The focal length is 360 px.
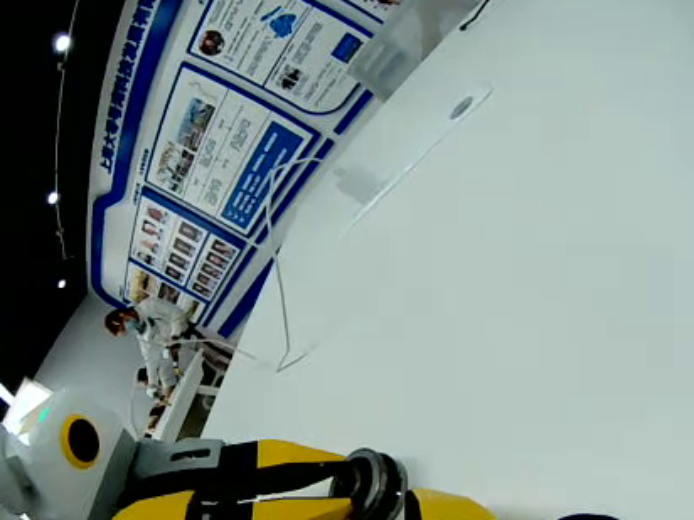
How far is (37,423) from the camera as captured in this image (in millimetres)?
101

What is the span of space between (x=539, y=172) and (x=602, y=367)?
0.138m

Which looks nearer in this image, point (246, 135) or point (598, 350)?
point (598, 350)

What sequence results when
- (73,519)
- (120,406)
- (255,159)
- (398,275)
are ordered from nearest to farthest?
(73,519), (398,275), (255,159), (120,406)

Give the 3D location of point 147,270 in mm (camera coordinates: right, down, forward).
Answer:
(-2111, 39, 3378)

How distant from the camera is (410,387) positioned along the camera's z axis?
0.193 m

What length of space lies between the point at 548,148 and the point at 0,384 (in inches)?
176.63

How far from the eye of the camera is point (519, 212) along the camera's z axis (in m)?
0.198

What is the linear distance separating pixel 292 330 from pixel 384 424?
0.975 ft

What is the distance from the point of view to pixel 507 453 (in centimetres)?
11.4

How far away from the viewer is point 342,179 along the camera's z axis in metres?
0.462

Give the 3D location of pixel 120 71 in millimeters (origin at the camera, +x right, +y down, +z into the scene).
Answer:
(-1536, -1476, 1938)

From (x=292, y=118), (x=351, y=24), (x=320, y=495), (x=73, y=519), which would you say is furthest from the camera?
(x=292, y=118)

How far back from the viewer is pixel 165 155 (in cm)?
243.9

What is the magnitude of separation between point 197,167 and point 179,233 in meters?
0.777

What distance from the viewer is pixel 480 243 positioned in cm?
21.7

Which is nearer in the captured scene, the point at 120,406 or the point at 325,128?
the point at 325,128

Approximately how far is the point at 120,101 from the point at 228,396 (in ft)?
8.498

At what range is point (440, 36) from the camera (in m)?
0.805

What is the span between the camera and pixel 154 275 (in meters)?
3.416

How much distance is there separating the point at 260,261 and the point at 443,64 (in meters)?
2.674

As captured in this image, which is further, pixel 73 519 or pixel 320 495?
pixel 320 495

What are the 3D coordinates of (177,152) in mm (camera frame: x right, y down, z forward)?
(-1240, -873, 2413)
